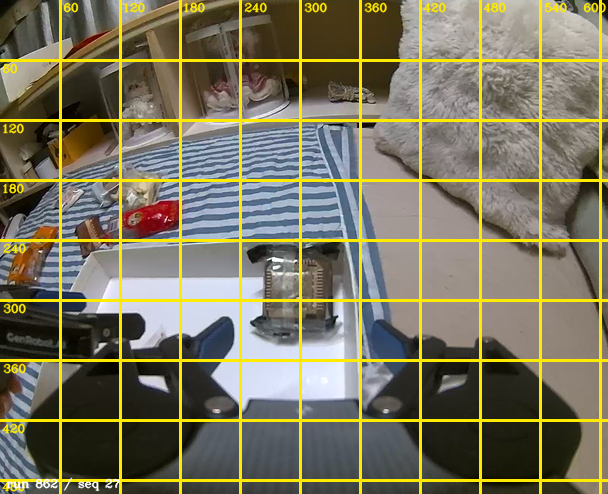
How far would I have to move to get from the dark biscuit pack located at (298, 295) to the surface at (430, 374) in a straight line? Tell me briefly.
Straight line: 16.8 cm.

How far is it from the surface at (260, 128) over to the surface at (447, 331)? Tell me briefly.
Somewhere around 47.3 cm.

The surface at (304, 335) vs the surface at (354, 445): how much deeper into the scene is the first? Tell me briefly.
Roughly 20.6 cm farther from the camera.

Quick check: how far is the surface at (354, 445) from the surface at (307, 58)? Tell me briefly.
Around 77.7 cm, point to point.

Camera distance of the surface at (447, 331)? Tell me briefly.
Roughly 25.0 cm.

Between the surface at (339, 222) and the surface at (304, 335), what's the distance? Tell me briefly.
It's about 14.3 cm.

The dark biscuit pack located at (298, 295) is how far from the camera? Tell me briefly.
Approximately 23.2 cm.

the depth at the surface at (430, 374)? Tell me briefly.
About 6.9 cm from the camera.

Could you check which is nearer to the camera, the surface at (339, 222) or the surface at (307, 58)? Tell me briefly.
The surface at (339, 222), it seems.

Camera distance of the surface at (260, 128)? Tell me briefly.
Close to 50.6 cm.

